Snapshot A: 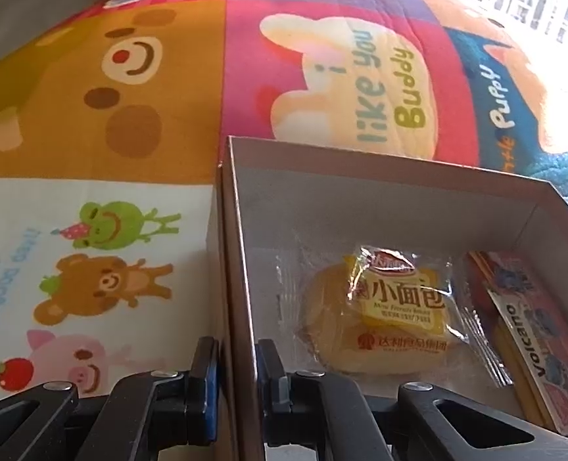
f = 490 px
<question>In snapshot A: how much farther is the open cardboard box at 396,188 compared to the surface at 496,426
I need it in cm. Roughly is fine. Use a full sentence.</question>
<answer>Compared with the surface at 496,426, the open cardboard box at 396,188 is farther from the lens by 16 cm.</answer>
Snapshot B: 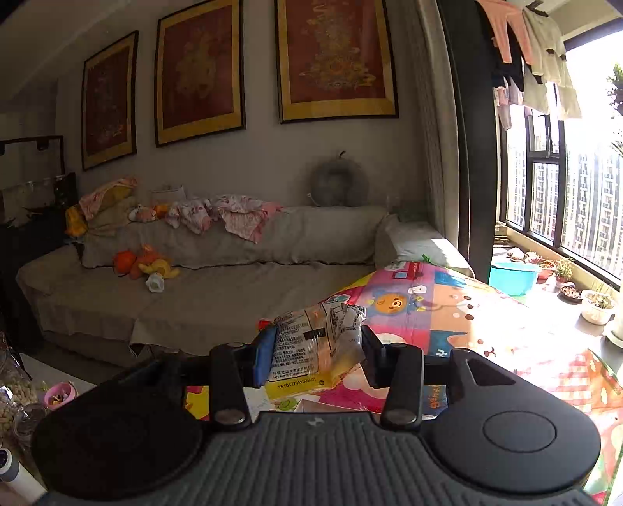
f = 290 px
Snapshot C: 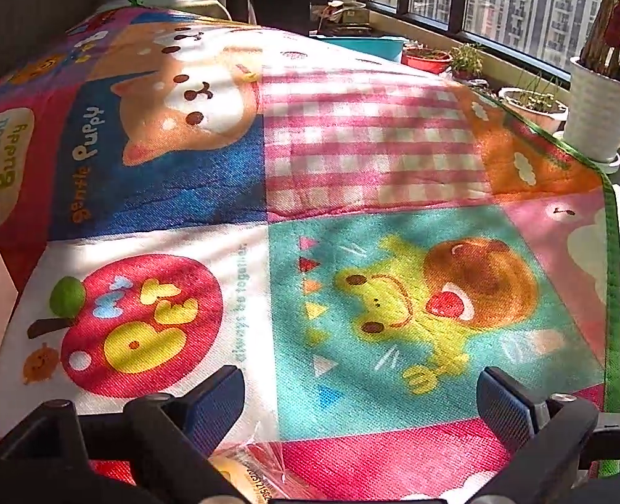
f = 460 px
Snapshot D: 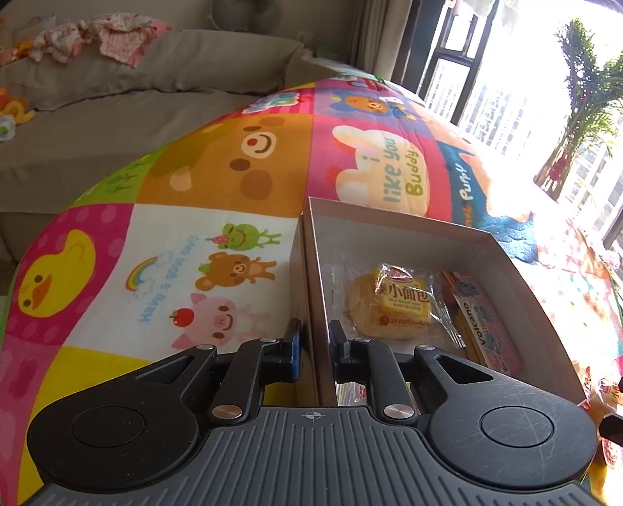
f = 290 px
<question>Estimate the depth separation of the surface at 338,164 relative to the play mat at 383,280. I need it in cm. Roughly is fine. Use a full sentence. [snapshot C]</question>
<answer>With the play mat at 383,280 set to zero depth, the surface at 338,164 sits at 7 cm.</answer>
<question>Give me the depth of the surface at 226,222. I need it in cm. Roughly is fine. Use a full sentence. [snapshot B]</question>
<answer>Along the camera's viewing axis, the surface at 226,222 is 152 cm out.</answer>
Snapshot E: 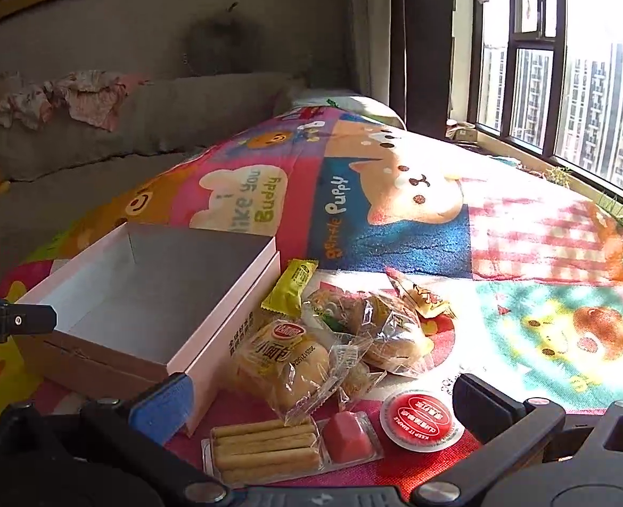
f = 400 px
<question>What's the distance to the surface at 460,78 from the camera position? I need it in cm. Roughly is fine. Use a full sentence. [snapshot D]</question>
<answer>The surface at 460,78 has a depth from the camera of 239 cm.</answer>
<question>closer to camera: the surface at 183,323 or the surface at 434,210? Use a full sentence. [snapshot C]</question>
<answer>Comparing the surface at 183,323 with the surface at 434,210, the nearer to the camera is the surface at 183,323.</answer>
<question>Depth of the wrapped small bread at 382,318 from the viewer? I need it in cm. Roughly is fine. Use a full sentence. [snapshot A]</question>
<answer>Measured from the camera, the wrapped small bread at 382,318 is 20 cm away.</answer>
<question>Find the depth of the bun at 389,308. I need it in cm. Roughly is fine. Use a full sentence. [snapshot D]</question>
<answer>The range from the camera to the bun at 389,308 is 20 cm.</answer>
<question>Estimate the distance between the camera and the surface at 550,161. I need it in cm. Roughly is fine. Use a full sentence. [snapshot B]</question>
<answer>As far as I can tell, the surface at 550,161 is 214 cm from the camera.</answer>
